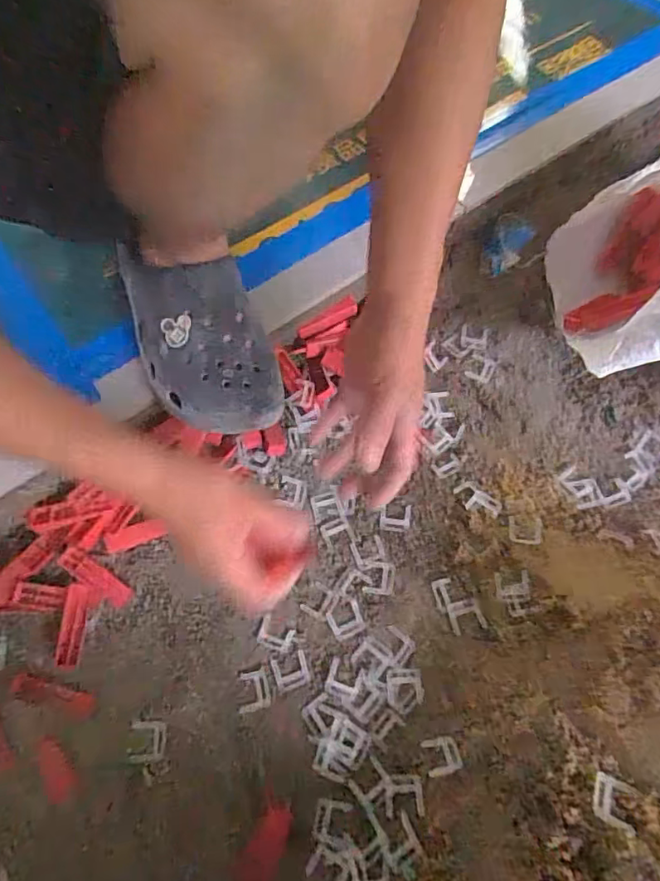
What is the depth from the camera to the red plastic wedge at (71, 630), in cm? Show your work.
Edge pixels: (79, 584), (65, 668)
Real span parallel to the image plane: about 8.1 cm
Apparent span = sqrt((79 - 65)^2 + (668 - 584)^2) = 85 px
Focal length: about 550 px
Distance = focal length * real span / apparent span = 550 * 8.1 / 85 = 52.4 cm
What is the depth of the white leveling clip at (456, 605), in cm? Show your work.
Edge pixels: (448, 577), (480, 629)
Real span parallel to the image plane: about 5.9 cm
Apparent span = sqrt((480 - 448)^2 + (629 - 577)^2) = 61 px
Distance = focal length * real span / apparent span = 550 * 5.9 / 61 = 53.2 cm
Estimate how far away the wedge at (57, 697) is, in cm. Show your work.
Edge pixels: (10, 682), (94, 705)
Real span parallel to the image plane: about 7.9 cm
Apparent span = sqrt((94 - 10)^2 + (705 - 682)^2) = 87 px
Distance = focal length * real span / apparent span = 550 * 7.9 / 87 = 49.9 cm
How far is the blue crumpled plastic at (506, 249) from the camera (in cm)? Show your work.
Edge pixels: (524, 218), (490, 274)
Real span parallel to the image plane: about 8.0 cm
Apparent span = sqrt((524 - 490)^2 + (274 - 218)^2) = 66 px
Distance = focal length * real span / apparent span = 550 * 8.0 / 66 = 66.7 cm
